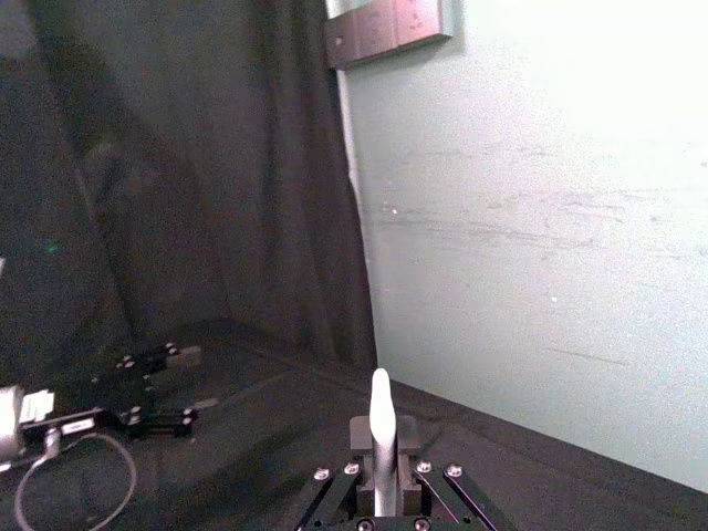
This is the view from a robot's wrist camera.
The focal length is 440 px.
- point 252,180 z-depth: 0.887 meters.
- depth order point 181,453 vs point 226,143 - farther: Point 226,143.
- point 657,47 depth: 0.548 meters.
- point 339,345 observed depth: 1.009 meters.
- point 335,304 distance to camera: 0.986 meters.
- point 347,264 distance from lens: 0.959 meters.
